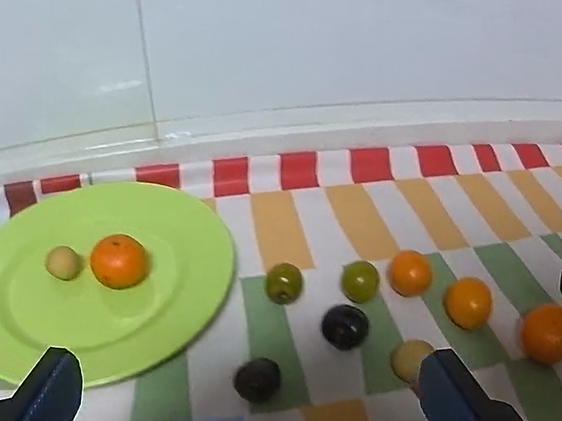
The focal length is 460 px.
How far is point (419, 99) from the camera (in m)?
0.44
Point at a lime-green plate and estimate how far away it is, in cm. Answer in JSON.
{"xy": [15, 312], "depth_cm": 30.5}
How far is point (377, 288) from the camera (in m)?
0.31
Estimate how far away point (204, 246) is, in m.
0.34
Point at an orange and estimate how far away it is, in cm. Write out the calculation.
Pixel: (119, 258)
Opposite edges: (89, 261), (148, 261)
Size in the image = 148 − 89 = 59 px
Actual size ≈ 4.2 cm
Distance = focal length × actual size / size in the image = 460 × 4.2 / 59 = 32.7 cm
